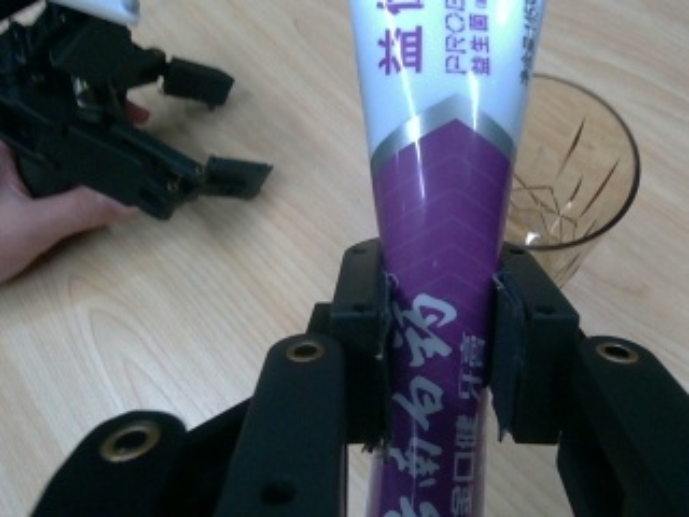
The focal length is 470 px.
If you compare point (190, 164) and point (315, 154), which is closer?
point (190, 164)

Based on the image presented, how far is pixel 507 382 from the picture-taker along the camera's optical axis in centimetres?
8.0

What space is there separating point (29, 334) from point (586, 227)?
11.74 inches

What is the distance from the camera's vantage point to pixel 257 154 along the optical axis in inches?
12.21

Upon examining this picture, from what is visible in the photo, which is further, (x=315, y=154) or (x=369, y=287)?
(x=315, y=154)

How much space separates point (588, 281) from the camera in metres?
0.239

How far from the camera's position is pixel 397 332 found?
8.8cm

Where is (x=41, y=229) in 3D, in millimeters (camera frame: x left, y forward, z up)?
(156, 256, 15)

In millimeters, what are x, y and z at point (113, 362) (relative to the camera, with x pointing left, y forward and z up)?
(123, 261, -56)

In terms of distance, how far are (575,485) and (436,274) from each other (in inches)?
1.55

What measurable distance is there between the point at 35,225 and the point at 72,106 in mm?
70

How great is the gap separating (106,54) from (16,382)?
0.582 ft

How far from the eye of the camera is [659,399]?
0.187 feet

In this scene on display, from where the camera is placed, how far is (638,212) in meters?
0.251

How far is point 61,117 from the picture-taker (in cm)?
21.7

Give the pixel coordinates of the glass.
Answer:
[580, 177]

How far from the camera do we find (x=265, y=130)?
0.318 meters

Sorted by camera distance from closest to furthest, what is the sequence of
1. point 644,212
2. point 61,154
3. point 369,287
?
point 369,287, point 61,154, point 644,212
